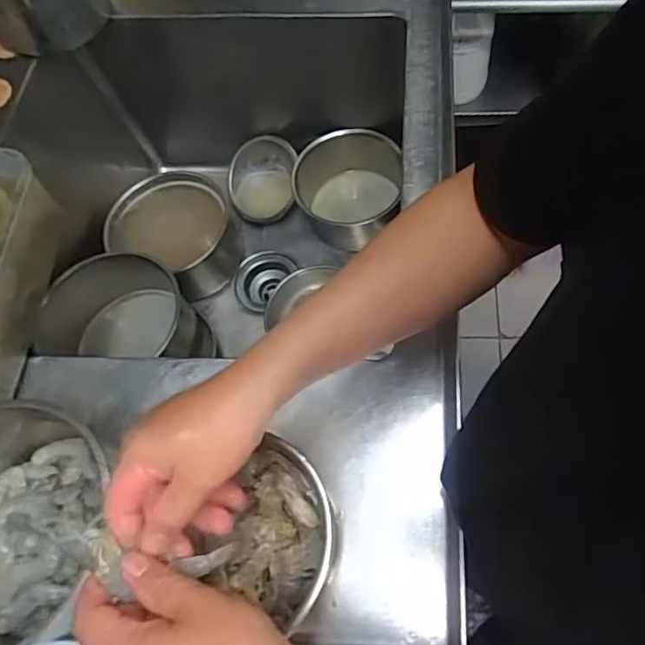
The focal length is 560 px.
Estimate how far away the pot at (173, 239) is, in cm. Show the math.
Edge pixels: (114, 203), (236, 272)
True size ≈ 24.1 cm
Apparent size = √((236 - 114)² + (272 - 203)²) = 140 px
Depth = focal length × true size / apparent size = 560 × 24.1 / 140 = 96.4 cm
